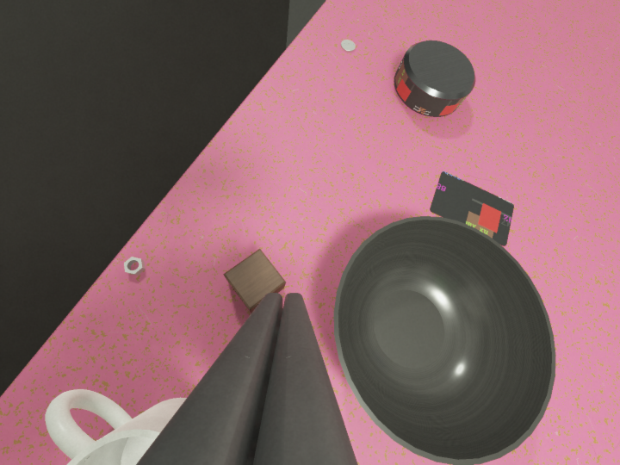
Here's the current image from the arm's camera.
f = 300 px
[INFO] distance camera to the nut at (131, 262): 24.2 centimetres
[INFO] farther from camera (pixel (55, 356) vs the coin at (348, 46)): the coin at (348, 46)
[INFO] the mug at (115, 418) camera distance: 19.0 centimetres
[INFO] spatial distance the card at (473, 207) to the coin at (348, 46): 24.2 centimetres
